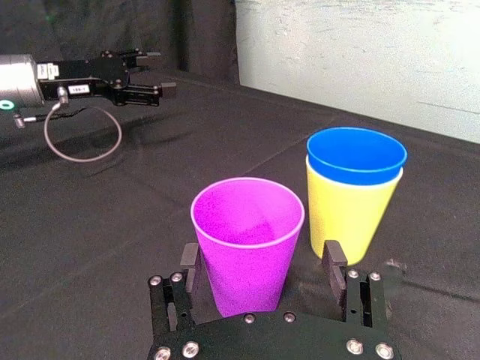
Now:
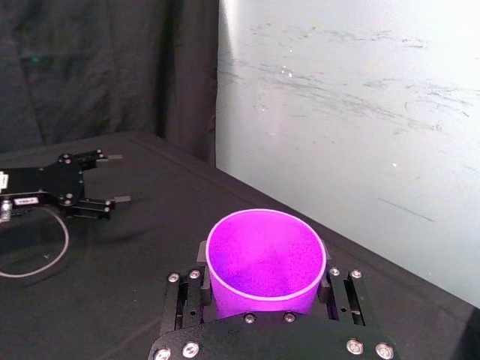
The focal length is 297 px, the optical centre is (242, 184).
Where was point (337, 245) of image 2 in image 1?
[384, 128]
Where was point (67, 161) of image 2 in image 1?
[110, 56]
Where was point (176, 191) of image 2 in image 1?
[211, 105]
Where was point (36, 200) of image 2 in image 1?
[87, 89]
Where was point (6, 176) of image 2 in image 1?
[56, 67]
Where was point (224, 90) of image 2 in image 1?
[242, 21]
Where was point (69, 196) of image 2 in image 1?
[118, 81]
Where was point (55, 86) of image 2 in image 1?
[77, 21]
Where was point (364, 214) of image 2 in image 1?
[401, 122]
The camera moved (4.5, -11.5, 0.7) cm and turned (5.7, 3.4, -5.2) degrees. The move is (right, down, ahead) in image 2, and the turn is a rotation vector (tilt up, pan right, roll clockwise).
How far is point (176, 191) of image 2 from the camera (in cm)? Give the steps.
Match in image 1: (211, 105)
Lens distortion: small
Corrected for the turn = (211, 105) rotated by (-5.7, -3.4, 5.2) degrees = (200, 132)
Parallax in y = 132 - 191 = -59 px
Pixels from centre = 132 - 184 = -52 px
Depth = (focal length × move down - pixels from centre × move ahead) / parallax = (297 × (-11.5) - (-52) × 0.7) / (-59) = (-3415.5 - (-36.4)) / (-59) = -3379.1 / (-59) = 57.3 cm
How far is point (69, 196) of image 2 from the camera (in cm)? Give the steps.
Match in image 1: (118, 81)
Lens distortion: small
Corrected for the turn = (118, 81) rotated by (-5.7, -3.4, 5.2) degrees = (110, 99)
Parallax in y = 99 - 196 = -97 px
Pixels from centre = 99 - 184 = -85 px
Depth = (focal length × move down - pixels from centre × move ahead) / parallax = (297 × (-11.5) - (-85) × 0.7) / (-97) = (-3415.5 - (-59.5)) / (-97) = -3356 / (-97) = 34.6 cm
